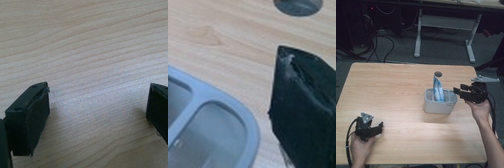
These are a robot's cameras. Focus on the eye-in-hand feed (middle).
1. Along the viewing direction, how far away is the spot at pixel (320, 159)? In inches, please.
3.3 inches
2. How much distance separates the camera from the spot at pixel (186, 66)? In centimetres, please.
32.7 centimetres
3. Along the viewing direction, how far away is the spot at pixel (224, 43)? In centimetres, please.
34.6 centimetres
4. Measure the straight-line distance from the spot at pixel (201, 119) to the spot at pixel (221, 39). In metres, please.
0.175 metres
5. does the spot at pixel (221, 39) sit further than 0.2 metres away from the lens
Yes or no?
yes
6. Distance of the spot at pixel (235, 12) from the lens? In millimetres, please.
371 millimetres
